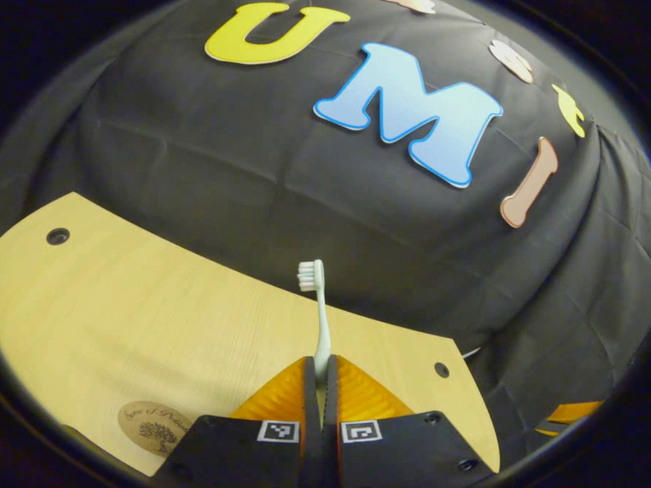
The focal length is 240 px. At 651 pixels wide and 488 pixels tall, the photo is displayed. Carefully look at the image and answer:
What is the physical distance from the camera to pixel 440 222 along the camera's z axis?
0.583 metres

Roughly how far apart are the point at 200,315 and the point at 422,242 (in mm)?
578

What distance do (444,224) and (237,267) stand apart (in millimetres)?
603

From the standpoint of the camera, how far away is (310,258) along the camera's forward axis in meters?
0.618

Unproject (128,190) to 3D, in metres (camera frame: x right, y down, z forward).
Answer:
(-0.602, -0.193, 0.497)

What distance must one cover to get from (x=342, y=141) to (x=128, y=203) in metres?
0.667

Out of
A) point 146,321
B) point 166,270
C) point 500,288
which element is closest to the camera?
point 146,321

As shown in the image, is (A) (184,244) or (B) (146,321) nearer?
(B) (146,321)

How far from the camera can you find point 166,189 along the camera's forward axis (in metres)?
0.514

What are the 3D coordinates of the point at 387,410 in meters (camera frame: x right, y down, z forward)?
(0.027, 0.081, 0.072)

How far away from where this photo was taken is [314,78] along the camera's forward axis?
438mm

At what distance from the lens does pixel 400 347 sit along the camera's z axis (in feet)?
1.737

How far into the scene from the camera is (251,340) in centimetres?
36.0

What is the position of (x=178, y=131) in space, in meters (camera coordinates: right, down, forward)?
(-0.395, -0.352, 0.458)

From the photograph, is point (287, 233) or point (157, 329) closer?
point (157, 329)

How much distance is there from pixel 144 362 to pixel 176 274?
0.225 m

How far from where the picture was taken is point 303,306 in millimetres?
517

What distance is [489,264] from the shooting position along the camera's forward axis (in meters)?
0.647

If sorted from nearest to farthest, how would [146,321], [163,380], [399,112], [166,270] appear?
[163,380]
[146,321]
[166,270]
[399,112]

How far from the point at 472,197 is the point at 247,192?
615mm

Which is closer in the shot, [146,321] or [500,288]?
[146,321]

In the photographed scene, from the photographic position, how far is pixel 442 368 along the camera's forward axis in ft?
1.676

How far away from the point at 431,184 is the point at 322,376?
22.70 inches
